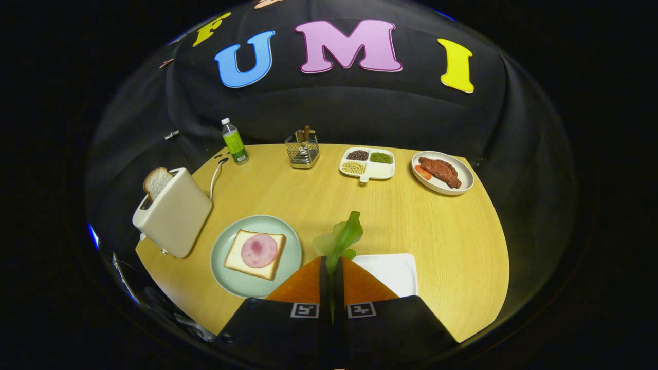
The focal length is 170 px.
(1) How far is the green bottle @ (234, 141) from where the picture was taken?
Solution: Looks like 52.1 cm.
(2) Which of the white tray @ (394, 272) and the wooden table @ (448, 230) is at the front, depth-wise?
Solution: It looks like the white tray is nearer.
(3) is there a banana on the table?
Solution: no, there isn't
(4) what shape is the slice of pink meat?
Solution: it's round, like a flat disc.
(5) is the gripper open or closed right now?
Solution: closed, or very nearly
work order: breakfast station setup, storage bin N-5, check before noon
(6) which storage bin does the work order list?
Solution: bin N-5
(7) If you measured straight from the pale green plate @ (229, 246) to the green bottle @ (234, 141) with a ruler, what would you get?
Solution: approx 43.9 cm
